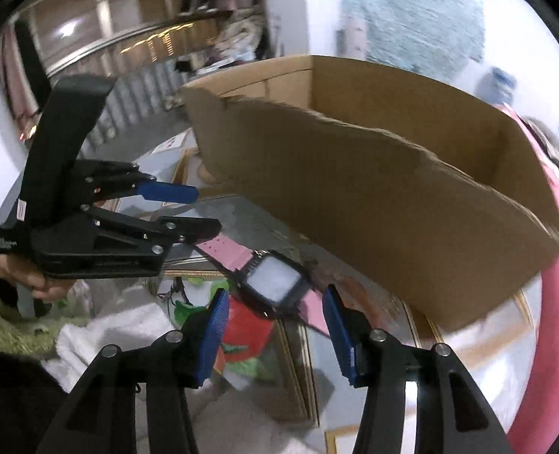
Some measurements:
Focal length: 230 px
- estimated depth of the white fluffy cloth near [119, 337]: 14.3 cm
- the watch near [272, 281] depth: 15.4 cm
- Euclidean distance the white fluffy cloth near [119, 337] to the box near [388, 191]: 22.1 cm
